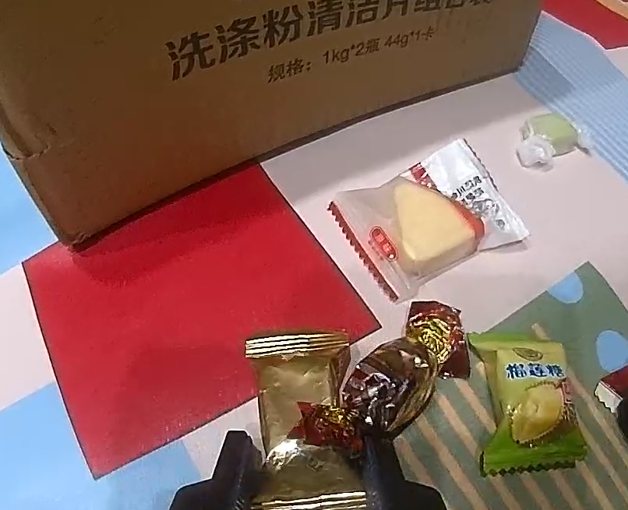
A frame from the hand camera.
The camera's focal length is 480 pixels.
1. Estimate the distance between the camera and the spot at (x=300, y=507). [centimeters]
10.5 centimeters.
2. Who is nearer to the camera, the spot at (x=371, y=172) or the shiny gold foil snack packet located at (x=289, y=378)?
The shiny gold foil snack packet located at (x=289, y=378).
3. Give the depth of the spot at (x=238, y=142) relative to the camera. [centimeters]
16.2 centimeters.
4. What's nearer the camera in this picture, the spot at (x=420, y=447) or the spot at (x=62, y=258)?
The spot at (x=420, y=447).
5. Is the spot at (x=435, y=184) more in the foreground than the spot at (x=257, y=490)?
No.
